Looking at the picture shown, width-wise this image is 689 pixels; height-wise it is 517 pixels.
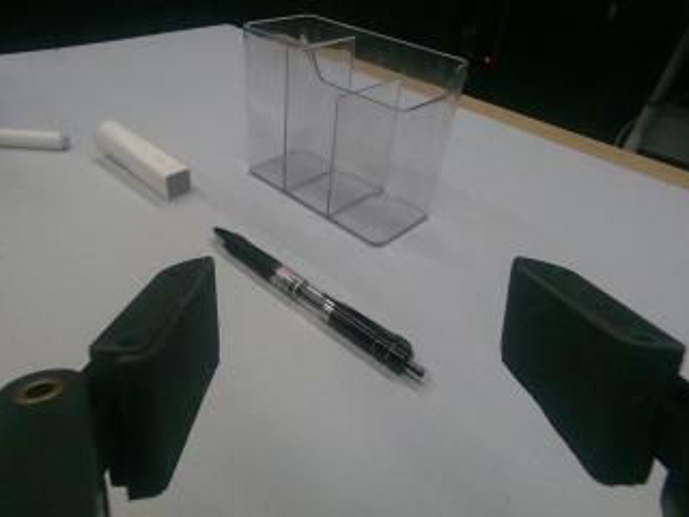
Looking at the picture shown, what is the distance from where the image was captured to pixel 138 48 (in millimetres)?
558

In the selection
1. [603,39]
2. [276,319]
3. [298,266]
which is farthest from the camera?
[603,39]

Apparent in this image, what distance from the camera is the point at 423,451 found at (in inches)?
7.21

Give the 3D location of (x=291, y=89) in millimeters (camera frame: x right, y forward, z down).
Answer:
(-31, 274, -100)

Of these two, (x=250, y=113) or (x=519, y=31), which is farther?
(x=519, y=31)

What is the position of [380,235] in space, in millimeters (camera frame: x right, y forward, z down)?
(20, 280, -13)

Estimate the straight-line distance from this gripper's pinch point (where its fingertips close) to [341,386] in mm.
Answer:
102

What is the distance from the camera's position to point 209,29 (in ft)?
2.190

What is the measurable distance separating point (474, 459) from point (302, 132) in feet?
0.651

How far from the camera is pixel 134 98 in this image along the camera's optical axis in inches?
17.17

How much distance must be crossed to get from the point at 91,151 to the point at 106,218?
0.098 m

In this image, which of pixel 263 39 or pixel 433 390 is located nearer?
pixel 433 390

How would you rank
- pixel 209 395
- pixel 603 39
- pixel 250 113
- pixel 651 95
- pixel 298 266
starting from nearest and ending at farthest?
pixel 209 395
pixel 298 266
pixel 250 113
pixel 651 95
pixel 603 39

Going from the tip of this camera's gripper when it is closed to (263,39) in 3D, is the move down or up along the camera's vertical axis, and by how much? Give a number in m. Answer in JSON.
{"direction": "up", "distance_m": 0.135}

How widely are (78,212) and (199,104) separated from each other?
0.197 metres

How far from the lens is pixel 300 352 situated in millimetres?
215

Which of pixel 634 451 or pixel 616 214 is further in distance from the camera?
pixel 616 214

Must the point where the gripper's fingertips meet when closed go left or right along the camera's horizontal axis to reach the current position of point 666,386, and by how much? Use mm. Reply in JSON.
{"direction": "right", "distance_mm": 44}

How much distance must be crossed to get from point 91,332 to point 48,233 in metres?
0.091

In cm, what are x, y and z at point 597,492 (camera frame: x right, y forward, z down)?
(9.3, 17.9, 8.7)

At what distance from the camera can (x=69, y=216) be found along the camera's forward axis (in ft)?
0.907

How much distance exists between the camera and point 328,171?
28.3 centimetres

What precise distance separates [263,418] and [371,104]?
0.160 m

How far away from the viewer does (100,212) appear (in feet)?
0.932

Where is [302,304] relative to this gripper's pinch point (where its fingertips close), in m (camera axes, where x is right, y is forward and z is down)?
(-0.023, 0.125, 0.017)

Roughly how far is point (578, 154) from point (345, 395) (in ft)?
1.142

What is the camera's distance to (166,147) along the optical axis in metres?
0.362
